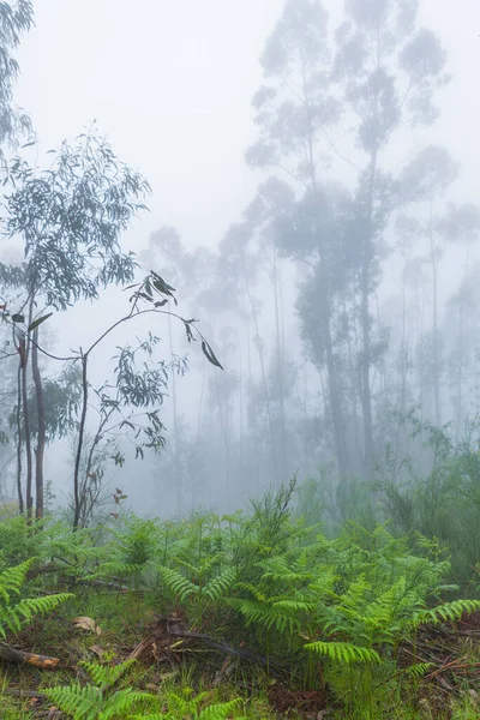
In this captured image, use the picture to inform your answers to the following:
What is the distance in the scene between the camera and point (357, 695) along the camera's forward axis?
155cm

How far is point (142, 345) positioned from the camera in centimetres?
715

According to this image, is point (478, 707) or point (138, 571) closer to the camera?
point (478, 707)

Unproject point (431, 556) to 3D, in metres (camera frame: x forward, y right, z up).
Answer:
(3.59, 1.26, -1.29)

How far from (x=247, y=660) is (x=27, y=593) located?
2.65ft

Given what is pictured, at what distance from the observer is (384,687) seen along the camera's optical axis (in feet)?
5.30

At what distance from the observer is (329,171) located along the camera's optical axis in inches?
723

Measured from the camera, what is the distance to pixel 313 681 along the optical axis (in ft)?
5.48

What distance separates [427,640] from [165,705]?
111cm

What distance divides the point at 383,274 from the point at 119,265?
12.2 metres

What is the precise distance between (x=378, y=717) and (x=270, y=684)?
325 mm

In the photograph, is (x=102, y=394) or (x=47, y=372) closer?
(x=102, y=394)

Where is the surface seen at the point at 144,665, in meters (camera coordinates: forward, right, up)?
(1.67, -0.29, -0.94)

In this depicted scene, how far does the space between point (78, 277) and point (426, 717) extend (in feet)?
20.0

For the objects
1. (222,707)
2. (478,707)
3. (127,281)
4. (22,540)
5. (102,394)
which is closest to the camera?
(222,707)

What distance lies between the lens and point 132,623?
6.52 feet

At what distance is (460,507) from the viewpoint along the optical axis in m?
3.78

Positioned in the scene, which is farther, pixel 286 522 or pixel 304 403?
pixel 304 403

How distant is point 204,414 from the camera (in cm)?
2253

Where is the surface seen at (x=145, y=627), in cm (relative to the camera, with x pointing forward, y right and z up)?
(194, -34, -95)

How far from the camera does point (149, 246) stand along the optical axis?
21688 millimetres

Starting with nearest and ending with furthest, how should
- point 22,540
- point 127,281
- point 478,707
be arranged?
point 478,707 → point 22,540 → point 127,281

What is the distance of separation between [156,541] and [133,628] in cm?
32
